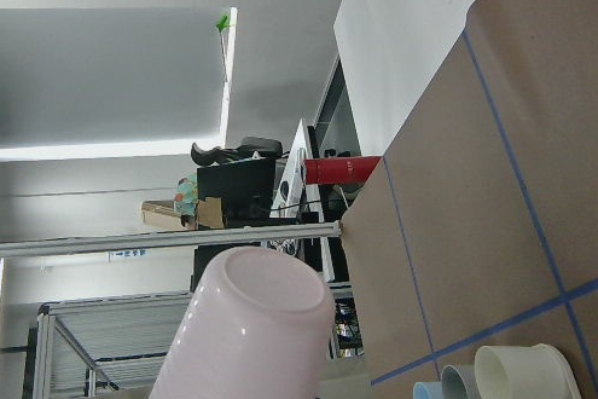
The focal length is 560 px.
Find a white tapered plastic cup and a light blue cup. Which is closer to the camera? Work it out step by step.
White tapered plastic cup: pixel (518, 379), depth ≈ 60.6 cm
Light blue cup: pixel (430, 389), depth ≈ 79.6 cm
Depths: 60.6 < 79.6
Closer: white tapered plastic cup
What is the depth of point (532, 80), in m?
0.679
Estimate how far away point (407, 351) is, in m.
1.093
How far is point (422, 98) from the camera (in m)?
0.988
